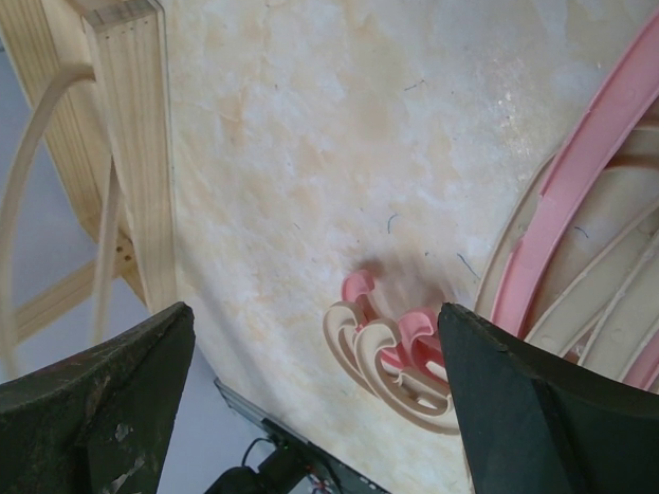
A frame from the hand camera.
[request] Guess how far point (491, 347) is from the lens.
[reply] Maybe 10.5 centimetres.
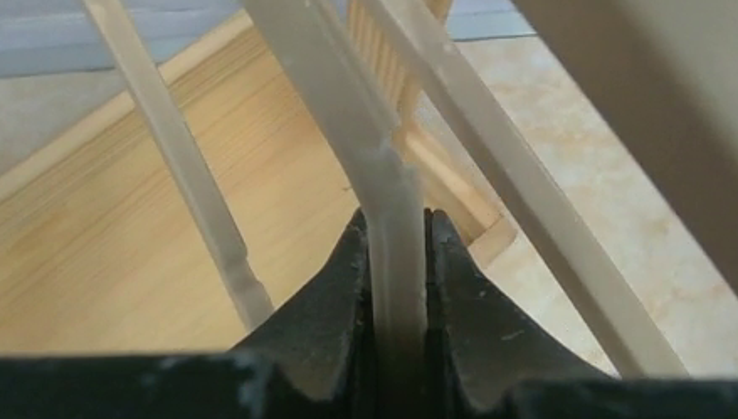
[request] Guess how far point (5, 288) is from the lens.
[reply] Maybe 48.6 centimetres.
